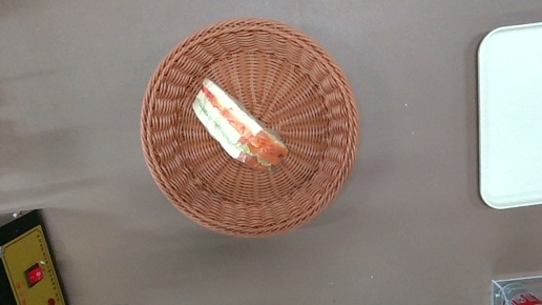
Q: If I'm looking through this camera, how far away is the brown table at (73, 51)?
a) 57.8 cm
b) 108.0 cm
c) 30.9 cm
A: a)
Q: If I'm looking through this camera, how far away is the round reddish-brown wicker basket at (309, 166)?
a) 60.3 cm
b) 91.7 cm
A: a)
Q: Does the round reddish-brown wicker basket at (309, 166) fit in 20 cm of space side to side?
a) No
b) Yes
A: a)
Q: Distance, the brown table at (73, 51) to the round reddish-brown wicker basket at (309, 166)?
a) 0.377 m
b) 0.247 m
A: a)
